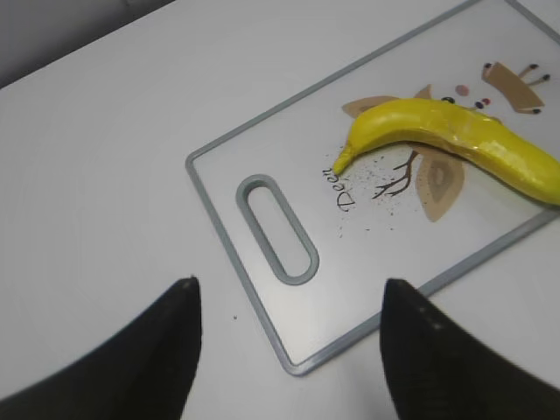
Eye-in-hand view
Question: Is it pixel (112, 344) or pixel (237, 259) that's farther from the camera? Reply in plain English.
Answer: Between pixel (237, 259) and pixel (112, 344), the one that lies farther from the camera is pixel (237, 259).

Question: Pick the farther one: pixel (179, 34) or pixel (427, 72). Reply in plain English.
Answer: For pixel (179, 34) versus pixel (427, 72), the deeper object is pixel (179, 34).

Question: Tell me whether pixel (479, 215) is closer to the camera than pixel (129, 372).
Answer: no

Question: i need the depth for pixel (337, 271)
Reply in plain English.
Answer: The distance from the camera to pixel (337, 271) is 13.8 inches.

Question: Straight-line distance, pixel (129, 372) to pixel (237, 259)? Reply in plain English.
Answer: The actual distance between pixel (129, 372) and pixel (237, 259) is close to 11.8 inches.

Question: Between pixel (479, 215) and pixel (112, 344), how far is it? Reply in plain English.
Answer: The distance separating pixel (112, 344) and pixel (479, 215) is roughly 12.9 inches.

